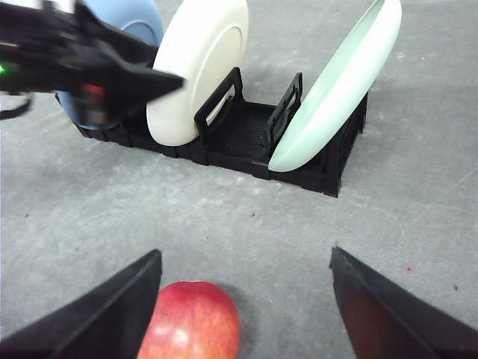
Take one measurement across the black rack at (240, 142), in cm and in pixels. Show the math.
Physical span ~ 12.3 cm
Opposite edges: (211, 164), (234, 69)
Apparent span = sqrt((234 - 211)**2 + (164 - 69)**2) = 98 px
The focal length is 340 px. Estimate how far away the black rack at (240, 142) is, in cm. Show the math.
Distance = focal length * physical span / apparent span = 340 * 12.3 / 98 = 42.7 cm
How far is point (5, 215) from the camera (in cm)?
44.3
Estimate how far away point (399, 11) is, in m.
0.269
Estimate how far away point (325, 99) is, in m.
0.255
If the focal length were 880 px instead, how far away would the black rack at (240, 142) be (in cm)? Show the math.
Distance = focal length * physical span / apparent span = 880 * 12.3 / 98 = 110.4 cm
